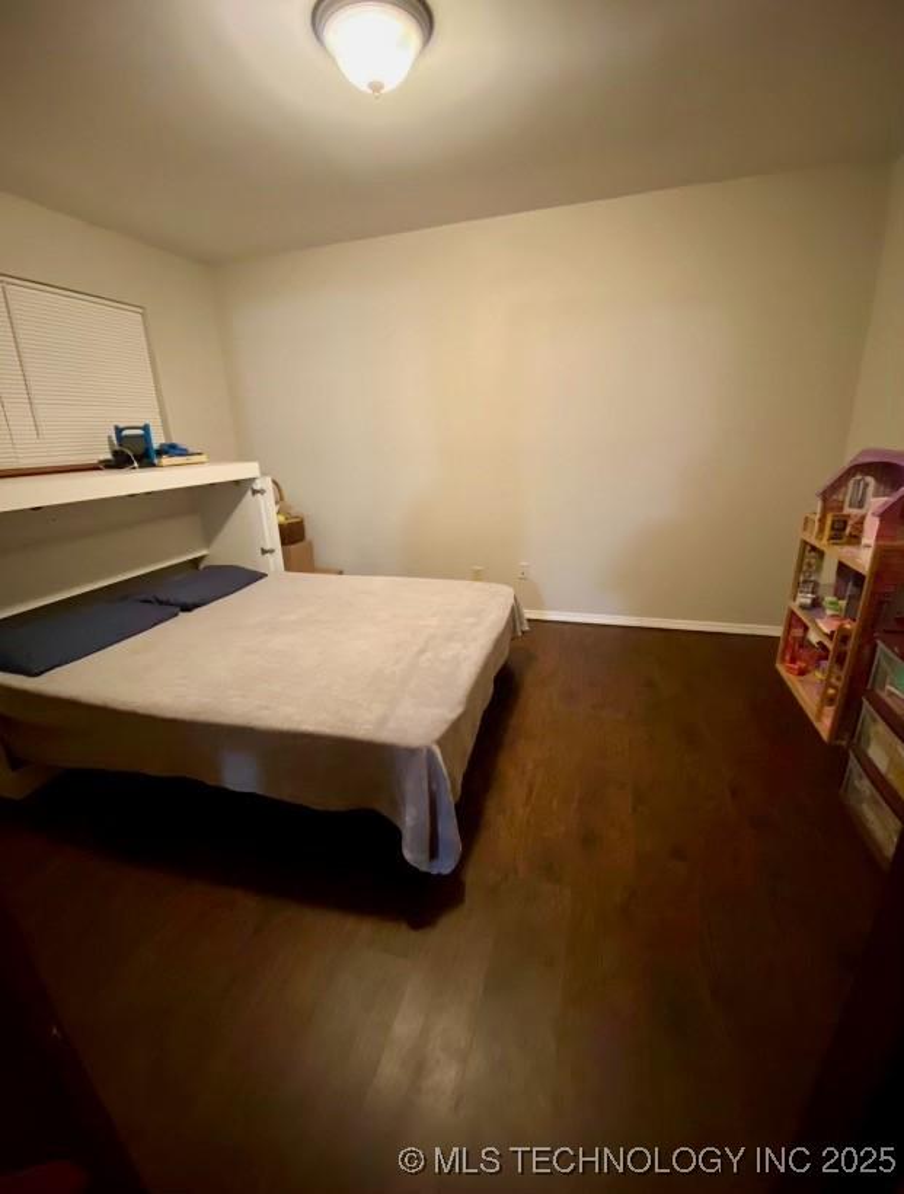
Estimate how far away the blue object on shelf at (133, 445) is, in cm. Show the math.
Endpoints: (141, 424), (141, 467)
True size ≈ 24.3 cm
Size in pixels = 467 - 424 = 43 px
Focal length ≈ 480 px
Depth = focal length · true size / size in pixels = 480 · 24.3 / 43 = 271.3 cm
